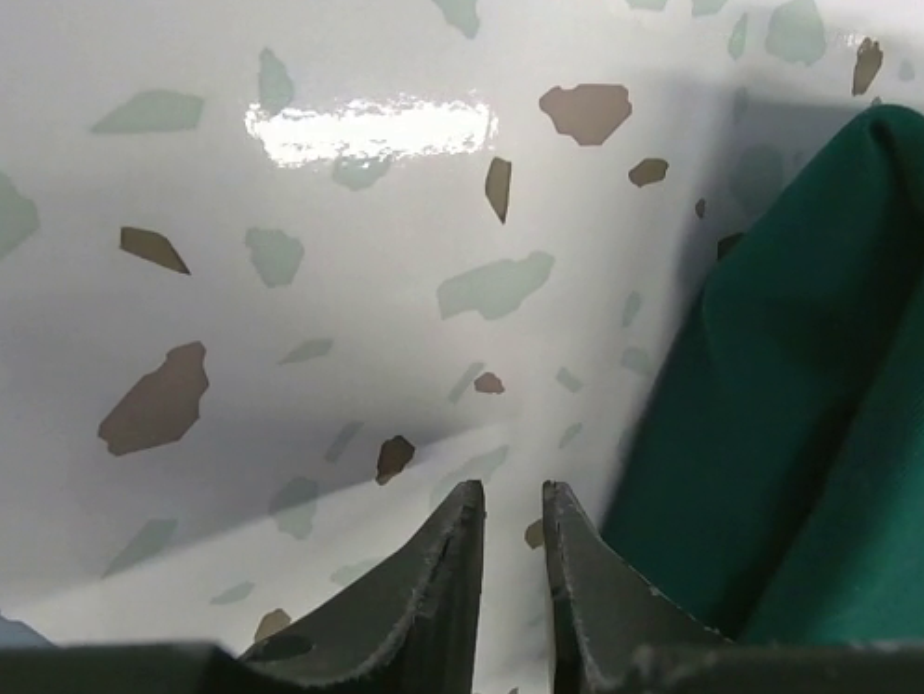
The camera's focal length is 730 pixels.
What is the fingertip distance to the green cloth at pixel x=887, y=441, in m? 0.071 meters.
